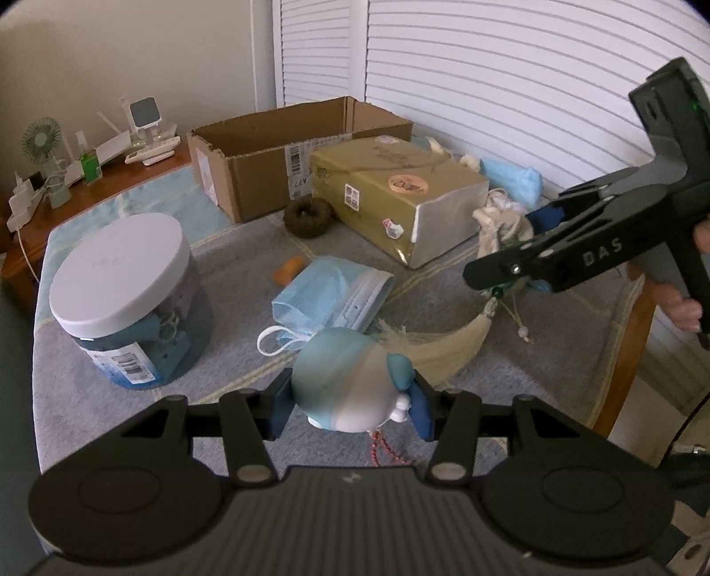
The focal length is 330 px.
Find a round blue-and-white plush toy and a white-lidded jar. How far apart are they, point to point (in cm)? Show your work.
Round blue-and-white plush toy: at (348, 386), depth ≈ 12.4 cm
White-lidded jar: at (126, 301), depth ≈ 13.4 cm
Gap across the image ≈ 11.3 cm
Depth gap = 13.4 - 12.4 = 1.0 cm
Distance = √(gap across the image² + depth gap²) = √(11.3² + 1.0²) = 11.3 cm
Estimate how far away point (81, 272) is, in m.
0.149
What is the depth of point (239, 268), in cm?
25.3
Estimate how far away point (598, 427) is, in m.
0.155
